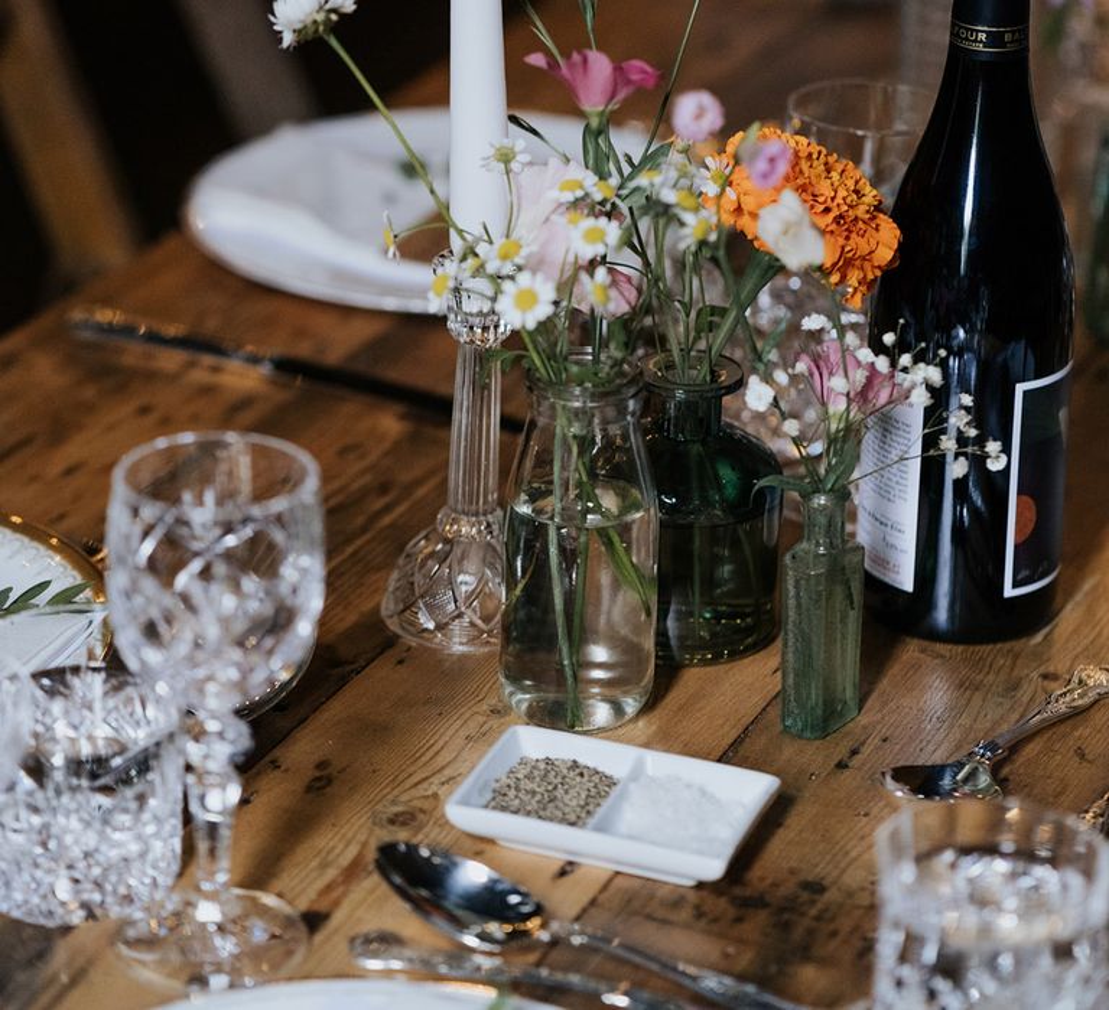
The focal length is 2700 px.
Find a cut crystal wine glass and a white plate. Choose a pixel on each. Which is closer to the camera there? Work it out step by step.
Cut crystal wine glass: at (215, 652), depth ≈ 82.7 cm
White plate: at (340, 202), depth ≈ 146.0 cm
Depths: 82.7 < 146.0
Closer to the camera: cut crystal wine glass
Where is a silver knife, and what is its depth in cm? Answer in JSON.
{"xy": [244, 358], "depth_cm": 129.9}
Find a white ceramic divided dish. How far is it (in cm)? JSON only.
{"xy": [602, 827], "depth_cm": 90.2}
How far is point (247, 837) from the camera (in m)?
0.921
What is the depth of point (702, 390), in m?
0.979
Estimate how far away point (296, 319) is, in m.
1.347
